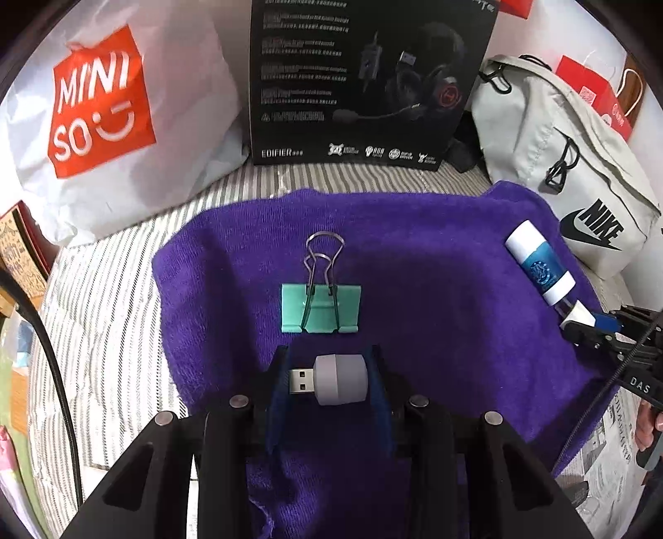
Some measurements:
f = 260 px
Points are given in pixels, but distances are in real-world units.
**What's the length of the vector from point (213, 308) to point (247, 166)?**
6.7 inches

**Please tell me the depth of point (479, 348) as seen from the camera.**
5.6 inches

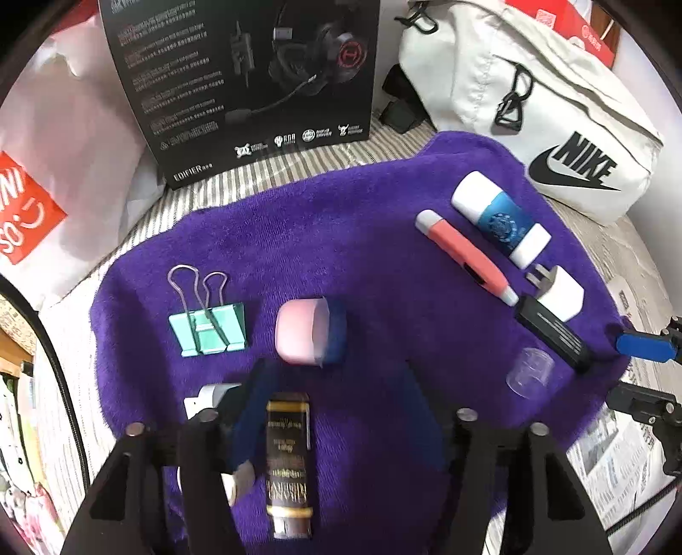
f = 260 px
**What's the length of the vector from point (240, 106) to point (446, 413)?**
9.6 inches

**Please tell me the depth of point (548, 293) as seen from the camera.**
5.2 inches

